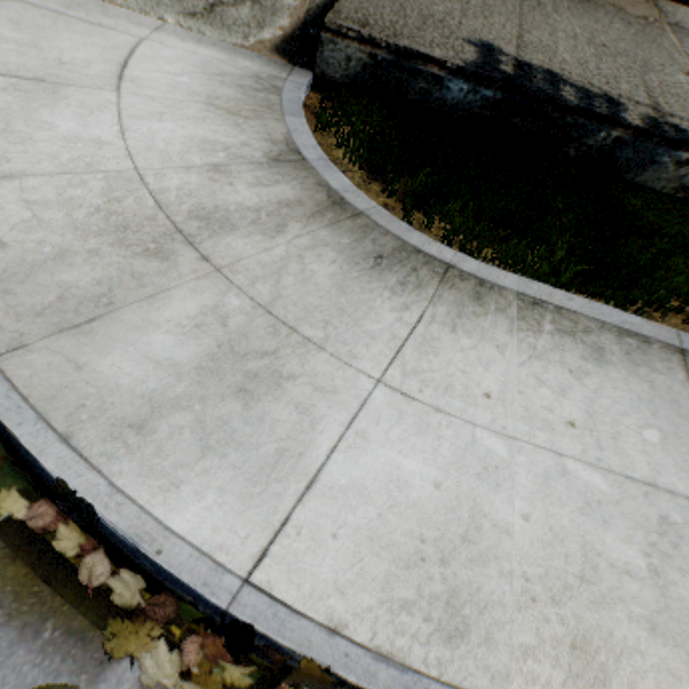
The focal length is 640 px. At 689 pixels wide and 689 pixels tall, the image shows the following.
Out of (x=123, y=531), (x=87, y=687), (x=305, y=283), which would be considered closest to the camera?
(x=87, y=687)

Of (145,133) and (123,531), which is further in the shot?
(145,133)

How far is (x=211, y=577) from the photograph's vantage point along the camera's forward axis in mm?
2507

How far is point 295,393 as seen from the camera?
3279 millimetres

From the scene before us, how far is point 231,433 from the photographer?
3.00 meters

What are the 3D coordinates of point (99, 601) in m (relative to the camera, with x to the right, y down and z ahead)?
(-0.98, 1.02, 2.52)

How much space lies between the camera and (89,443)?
2.77m

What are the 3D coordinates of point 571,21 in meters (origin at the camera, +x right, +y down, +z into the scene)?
(2.76, -3.96, 7.93)

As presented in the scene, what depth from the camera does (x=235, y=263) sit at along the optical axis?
12.7ft

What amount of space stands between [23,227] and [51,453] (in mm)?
1587

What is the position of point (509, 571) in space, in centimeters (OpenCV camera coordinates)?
(72, 101, 289)

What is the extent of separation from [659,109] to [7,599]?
6.74m

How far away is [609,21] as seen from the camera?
8.40m

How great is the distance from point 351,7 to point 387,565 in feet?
18.0

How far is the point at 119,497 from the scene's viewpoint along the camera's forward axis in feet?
8.63

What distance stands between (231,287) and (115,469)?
136 cm

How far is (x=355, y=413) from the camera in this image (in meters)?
3.29

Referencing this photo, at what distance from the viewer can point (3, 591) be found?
96.3 inches

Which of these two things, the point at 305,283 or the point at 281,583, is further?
the point at 305,283

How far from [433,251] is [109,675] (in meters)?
3.24

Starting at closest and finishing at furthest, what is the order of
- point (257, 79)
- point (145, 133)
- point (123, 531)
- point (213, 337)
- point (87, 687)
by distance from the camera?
point (87, 687), point (123, 531), point (213, 337), point (145, 133), point (257, 79)

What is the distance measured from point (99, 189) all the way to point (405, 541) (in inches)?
113

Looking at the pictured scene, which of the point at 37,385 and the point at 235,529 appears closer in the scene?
the point at 235,529
